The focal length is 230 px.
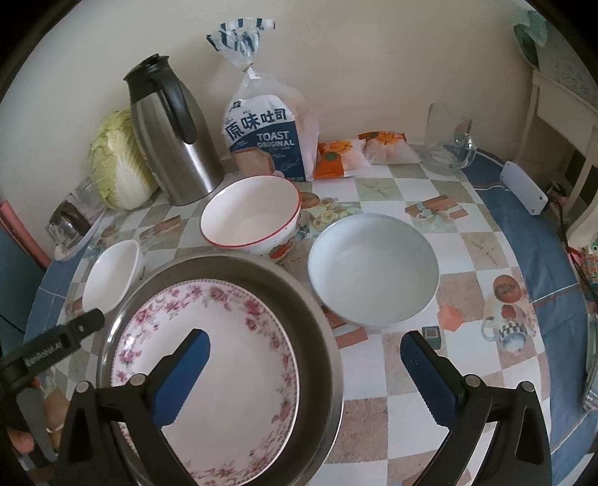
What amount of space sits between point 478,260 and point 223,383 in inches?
12.37

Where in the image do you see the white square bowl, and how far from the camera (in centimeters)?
(112,277), 25.1 centimeters

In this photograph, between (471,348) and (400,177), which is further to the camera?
(400,177)

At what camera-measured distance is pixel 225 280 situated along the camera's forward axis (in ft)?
0.670

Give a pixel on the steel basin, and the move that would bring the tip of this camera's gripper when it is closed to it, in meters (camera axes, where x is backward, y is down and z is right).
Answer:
(321, 329), offset (-0.023, 0.009, 0.012)

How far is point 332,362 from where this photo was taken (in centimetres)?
13.8

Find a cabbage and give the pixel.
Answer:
(116,161)

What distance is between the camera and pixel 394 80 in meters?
0.308

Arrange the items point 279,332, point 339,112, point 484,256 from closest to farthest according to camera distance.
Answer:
1. point 279,332
2. point 484,256
3. point 339,112

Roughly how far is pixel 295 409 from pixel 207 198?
35.8 centimetres

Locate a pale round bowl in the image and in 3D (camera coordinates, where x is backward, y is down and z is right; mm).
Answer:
(374, 269), at (-217, 6, 69)

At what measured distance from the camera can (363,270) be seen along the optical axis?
0.718 ft

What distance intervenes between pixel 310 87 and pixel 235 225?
303 mm

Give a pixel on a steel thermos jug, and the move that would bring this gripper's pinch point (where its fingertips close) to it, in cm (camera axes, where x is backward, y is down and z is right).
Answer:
(168, 135), offset (-14.3, -23.7, -21.0)

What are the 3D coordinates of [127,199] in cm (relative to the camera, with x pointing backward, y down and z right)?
(-34.9, -12.8, -35.2)

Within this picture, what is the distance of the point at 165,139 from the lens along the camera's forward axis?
274 millimetres

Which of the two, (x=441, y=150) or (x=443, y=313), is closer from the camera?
(x=443, y=313)

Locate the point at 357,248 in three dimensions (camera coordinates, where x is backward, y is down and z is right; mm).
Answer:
(-225, -15, 55)

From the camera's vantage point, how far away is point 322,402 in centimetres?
12.7

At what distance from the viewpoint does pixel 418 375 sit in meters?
0.083

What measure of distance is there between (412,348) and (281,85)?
0.343 meters

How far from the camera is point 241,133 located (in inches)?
11.13

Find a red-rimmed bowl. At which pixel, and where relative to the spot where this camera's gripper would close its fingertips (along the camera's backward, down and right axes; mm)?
(250, 213), offset (-161, -102, -69)
